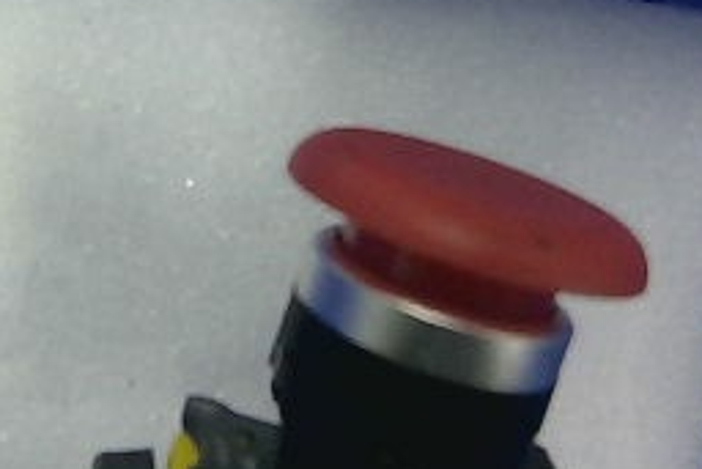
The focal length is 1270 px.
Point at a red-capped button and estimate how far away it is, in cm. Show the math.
Pixel: (464, 234)
Edge pixels: (292, 173), (632, 296)
Apparent span = √((632 - 292)² + (296 - 173)²) = 362 px
Actual span ≈ 4.1 cm
Depth = focal length · actual span / apparent span = 1270 · 4.1 / 362 = 14.4 cm
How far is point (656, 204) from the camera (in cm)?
20.6
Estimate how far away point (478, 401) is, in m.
0.135
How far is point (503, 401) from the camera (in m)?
0.135
